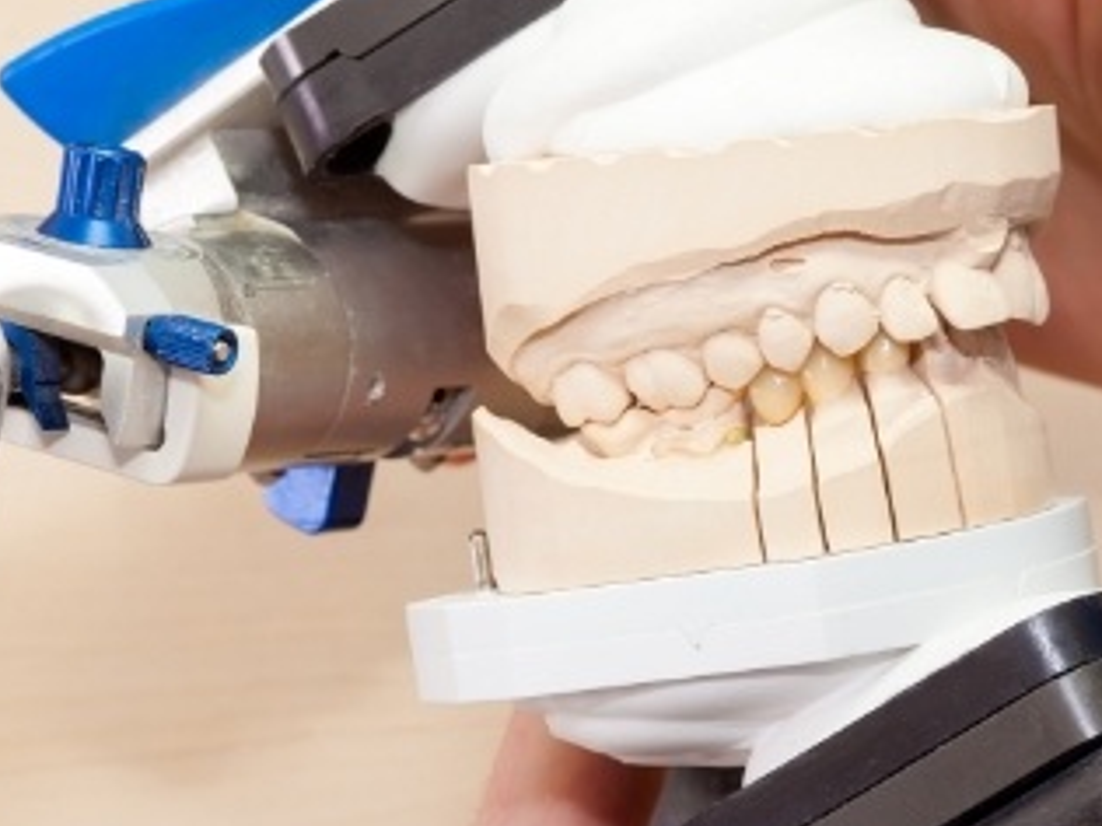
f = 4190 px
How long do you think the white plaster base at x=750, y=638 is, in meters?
Maybe 0.080 m.
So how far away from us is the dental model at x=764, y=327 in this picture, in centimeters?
That's 49.4 cm.
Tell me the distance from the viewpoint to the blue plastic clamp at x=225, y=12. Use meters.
Approximately 0.535 m.
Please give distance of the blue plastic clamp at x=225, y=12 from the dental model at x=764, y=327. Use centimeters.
About 9.0 cm apart.
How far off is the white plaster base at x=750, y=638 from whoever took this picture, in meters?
Roughly 0.491 m from the viewpoint.
